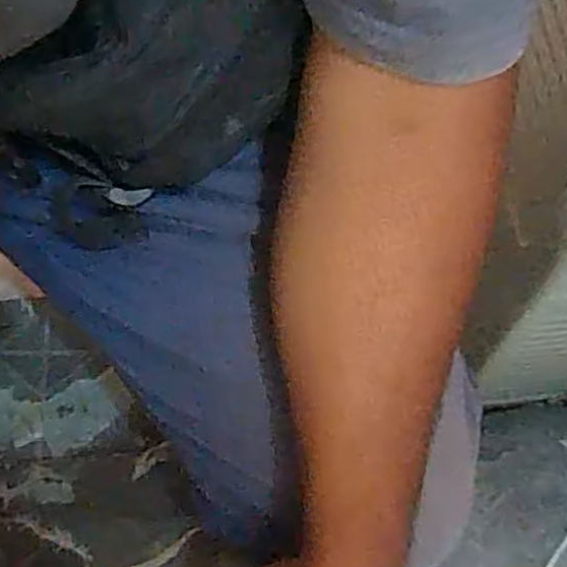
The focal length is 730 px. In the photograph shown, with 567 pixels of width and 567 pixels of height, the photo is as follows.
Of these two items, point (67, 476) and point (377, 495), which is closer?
point (377, 495)

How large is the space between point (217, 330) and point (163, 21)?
16.7 cm

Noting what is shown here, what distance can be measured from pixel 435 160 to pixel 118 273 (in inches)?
7.14

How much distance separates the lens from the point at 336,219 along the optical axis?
0.319m

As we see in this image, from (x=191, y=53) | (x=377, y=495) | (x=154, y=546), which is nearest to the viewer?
(x=191, y=53)

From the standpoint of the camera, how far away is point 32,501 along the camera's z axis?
54.9cm

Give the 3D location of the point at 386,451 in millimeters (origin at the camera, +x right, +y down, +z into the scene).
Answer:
(47, 79, 338)

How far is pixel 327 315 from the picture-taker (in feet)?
1.080

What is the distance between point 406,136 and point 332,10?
0.056 m

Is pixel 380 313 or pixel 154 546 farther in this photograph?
pixel 154 546

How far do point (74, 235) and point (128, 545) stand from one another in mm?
264

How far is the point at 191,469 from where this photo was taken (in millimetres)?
429

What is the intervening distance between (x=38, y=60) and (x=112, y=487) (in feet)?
1.214

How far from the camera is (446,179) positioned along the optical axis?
0.306 metres

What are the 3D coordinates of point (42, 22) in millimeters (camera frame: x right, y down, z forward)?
(-94, -99, 283)

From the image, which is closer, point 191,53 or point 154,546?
point 191,53

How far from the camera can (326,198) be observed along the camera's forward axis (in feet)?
1.052

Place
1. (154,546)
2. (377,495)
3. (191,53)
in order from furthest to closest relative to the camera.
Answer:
(154,546) > (377,495) > (191,53)

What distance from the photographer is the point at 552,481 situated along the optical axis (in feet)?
1.847

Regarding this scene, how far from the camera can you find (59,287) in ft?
1.395

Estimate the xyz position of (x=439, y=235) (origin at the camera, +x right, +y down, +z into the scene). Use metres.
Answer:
(0.063, -0.018, 0.310)

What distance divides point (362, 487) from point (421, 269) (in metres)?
0.107

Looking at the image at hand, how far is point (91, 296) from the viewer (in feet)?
1.350
